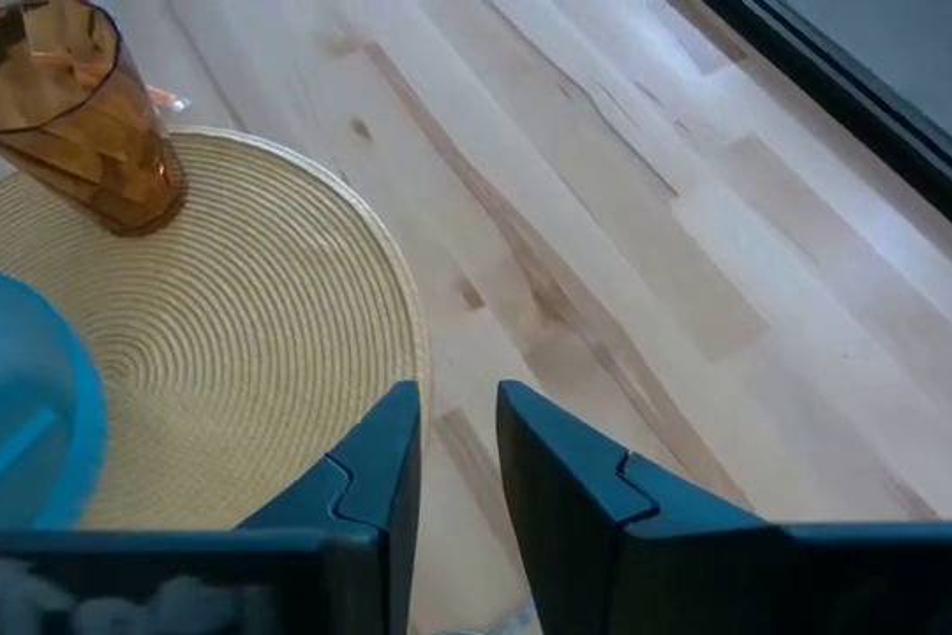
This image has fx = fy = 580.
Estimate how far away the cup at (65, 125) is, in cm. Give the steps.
True span ≈ 7.8 cm
Opposite edges: (31, 175), (122, 45)
Apparent span = √((122 - 31)² + (175 - 45)²) = 159 px
Depth = focal length · true span / apparent span = 580 · 7.8 / 159 = 28.5 cm
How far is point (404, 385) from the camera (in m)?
0.103
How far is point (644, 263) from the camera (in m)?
0.339
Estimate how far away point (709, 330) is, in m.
0.322
